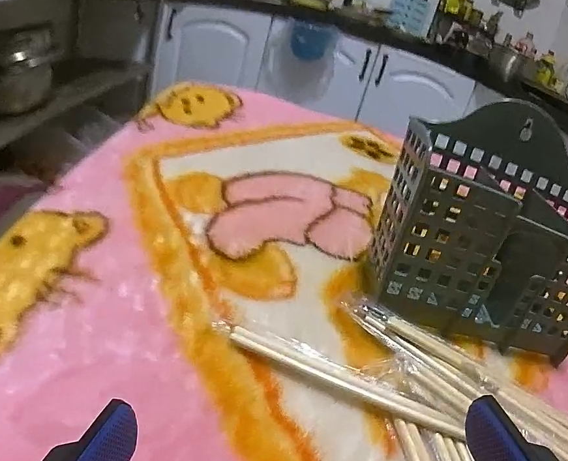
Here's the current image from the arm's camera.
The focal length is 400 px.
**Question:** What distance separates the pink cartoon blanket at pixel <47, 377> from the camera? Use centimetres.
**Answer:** 16.4

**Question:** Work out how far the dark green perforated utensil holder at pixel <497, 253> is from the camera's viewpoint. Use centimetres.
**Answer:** 23.3

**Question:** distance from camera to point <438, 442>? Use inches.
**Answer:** 6.9

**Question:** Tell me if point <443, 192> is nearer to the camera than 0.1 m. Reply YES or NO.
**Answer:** NO

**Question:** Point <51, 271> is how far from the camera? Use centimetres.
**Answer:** 22.5

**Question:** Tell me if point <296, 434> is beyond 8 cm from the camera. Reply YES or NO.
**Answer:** YES

